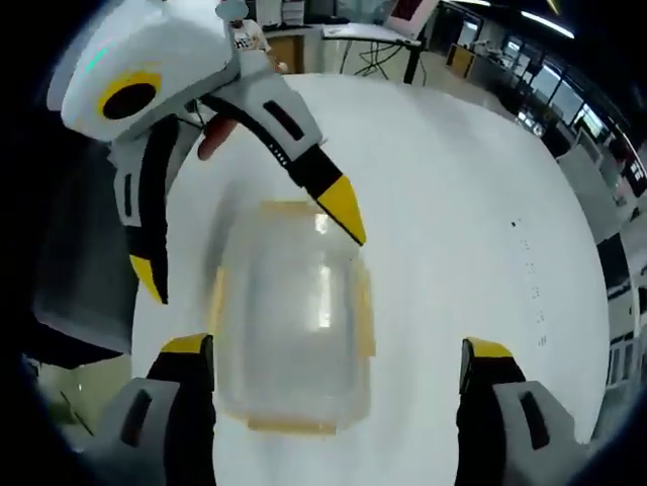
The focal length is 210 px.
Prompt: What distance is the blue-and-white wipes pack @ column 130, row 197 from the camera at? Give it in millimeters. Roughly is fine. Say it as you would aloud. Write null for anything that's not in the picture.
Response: null

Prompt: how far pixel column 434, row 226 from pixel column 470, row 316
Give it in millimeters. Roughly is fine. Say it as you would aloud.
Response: One hundred twenty-six millimetres

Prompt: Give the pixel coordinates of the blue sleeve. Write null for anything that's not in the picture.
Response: null

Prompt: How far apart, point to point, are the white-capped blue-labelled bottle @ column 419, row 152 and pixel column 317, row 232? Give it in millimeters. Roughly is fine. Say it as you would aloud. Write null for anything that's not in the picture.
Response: null

